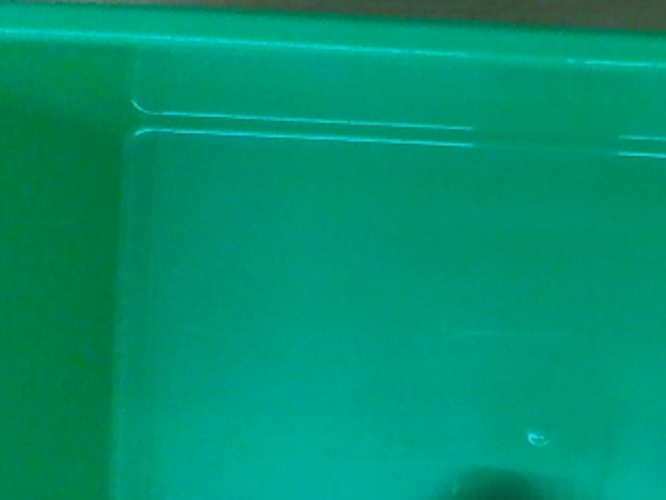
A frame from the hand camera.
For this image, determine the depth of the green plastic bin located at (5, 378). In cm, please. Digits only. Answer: 44.1
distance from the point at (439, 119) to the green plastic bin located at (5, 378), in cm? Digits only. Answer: 18.1
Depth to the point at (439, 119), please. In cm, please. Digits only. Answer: 47.6
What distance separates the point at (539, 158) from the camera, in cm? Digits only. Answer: 48.8
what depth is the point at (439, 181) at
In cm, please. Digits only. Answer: 49.4
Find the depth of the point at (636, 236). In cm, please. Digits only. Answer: 48.5
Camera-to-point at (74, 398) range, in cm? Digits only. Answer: 48.9
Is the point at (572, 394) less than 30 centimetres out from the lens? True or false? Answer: false
